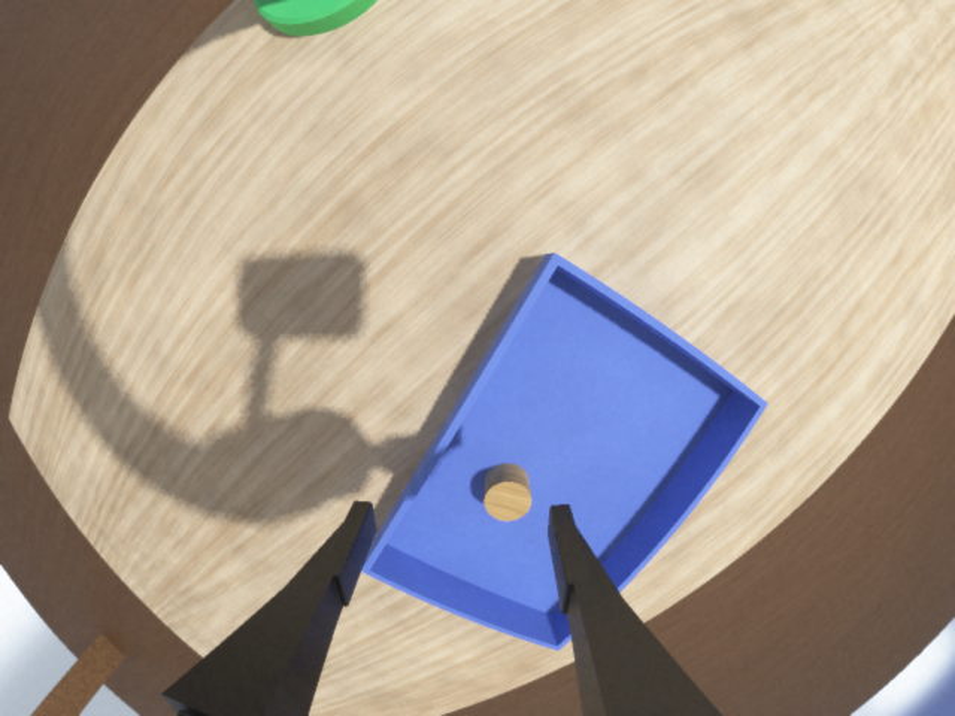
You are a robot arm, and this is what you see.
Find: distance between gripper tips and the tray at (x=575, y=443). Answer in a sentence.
The tray is 12.4 cm away.
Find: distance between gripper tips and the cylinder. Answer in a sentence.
The cylinder is 9.5 cm away.
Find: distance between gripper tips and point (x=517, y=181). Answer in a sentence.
Point (x=517, y=181) is 17.2 cm away.
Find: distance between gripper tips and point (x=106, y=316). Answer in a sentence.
Point (x=106, y=316) is 31.5 cm away.
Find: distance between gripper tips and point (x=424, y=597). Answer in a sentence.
Point (x=424, y=597) is 14.1 cm away.
